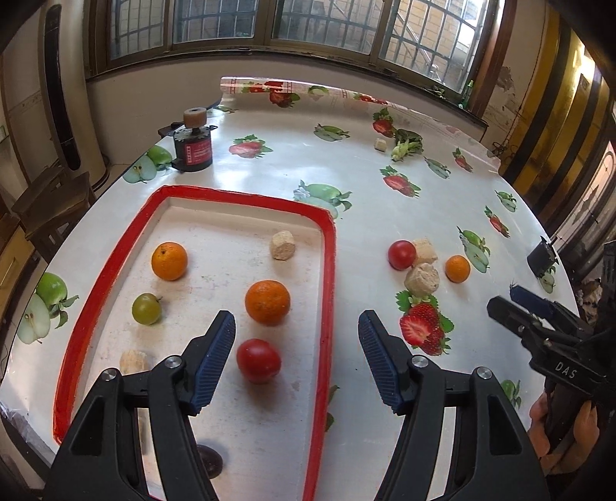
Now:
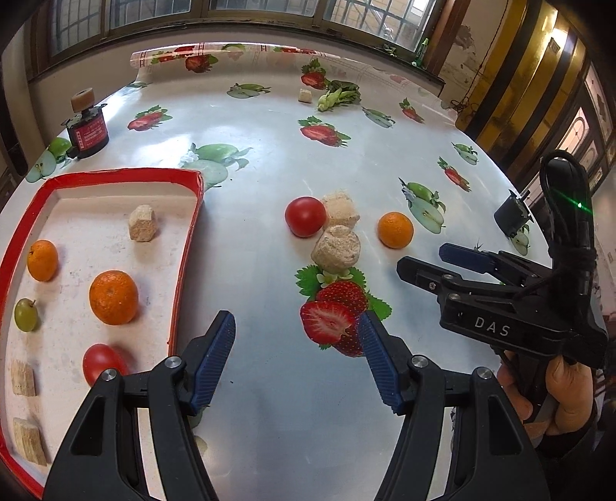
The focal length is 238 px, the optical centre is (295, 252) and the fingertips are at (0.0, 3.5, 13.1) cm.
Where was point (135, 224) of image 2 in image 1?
[281, 245]
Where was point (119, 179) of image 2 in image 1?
[250, 203]
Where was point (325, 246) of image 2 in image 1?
[419, 277]
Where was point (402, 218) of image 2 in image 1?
[464, 260]
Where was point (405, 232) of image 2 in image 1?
[465, 271]
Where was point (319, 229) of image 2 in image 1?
[411, 264]
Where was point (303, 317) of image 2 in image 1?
[401, 326]
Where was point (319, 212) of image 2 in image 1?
[412, 253]
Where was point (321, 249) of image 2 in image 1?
[415, 279]
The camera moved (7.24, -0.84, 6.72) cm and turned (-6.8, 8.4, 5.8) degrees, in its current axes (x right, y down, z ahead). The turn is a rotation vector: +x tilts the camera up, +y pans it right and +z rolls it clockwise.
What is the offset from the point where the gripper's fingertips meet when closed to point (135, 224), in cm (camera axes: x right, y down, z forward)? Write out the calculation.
Same point in image 1: (281, 245)
Lens distortion: too large to triangulate
Depth by eye ≈ 14.7 cm
Right of the camera ≈ -12.0 cm
Down from the camera ≈ -2.1 cm
From the fingertips = (right, down, depth) − fingertips = (-12.0, -2.1, 14.7) − (0.0, 3.5, 13.1) = (-12.0, -5.6, 1.6) cm
Between the fingers? no
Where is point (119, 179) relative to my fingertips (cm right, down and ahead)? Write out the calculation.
Same point in image 1: (250, 203)
Lens distortion: too large to triangulate
Depth by eye ≈ 17.0 cm
Right of the camera ≈ -16.5 cm
Down from the camera ≈ -6.9 cm
From the fingertips = (right, down, depth) − fingertips = (-16.5, -6.9, 17.0) − (0.0, 3.5, 13.1) = (-16.5, -10.4, 3.9) cm
Between the fingers? no
